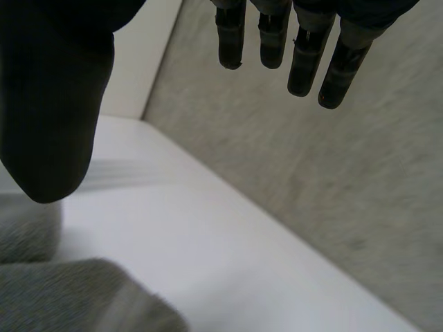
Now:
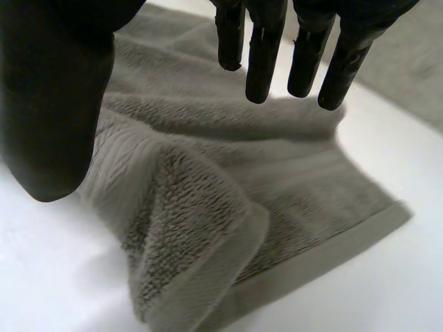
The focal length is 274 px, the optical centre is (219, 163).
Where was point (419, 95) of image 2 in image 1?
[356, 262]
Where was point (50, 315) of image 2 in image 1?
out of view
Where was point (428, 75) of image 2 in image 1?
[360, 247]
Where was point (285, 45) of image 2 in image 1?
[245, 203]
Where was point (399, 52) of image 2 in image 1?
[336, 224]
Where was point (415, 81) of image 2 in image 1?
[352, 250]
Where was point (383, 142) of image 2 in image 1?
[331, 318]
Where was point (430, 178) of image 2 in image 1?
out of view
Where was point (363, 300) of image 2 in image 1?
out of view
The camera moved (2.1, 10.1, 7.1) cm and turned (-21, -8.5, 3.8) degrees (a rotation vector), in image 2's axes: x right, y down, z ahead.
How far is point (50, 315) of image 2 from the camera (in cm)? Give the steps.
In image 1: out of view, so can't triangulate
Estimated depth ≈ 13.7 cm
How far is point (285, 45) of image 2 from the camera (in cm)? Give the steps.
In image 1: (245, 203)
Lens distortion: small
Corrected for the turn = (245, 203) rotated by (21, 8.5, -3.8) degrees = (287, 98)
Disparity in y = 98 − 45 = 53 px
Pixels from centre = 98 − 163 = -65 px
Depth = (focal length × move down − pixels from centre × move ahead) / disparity = (274 × 10.1 − (-65) × 7.1) / 53 = (2767.4 − (-461.5)) / 53 = 3228.9 / 53 = 60.9 cm
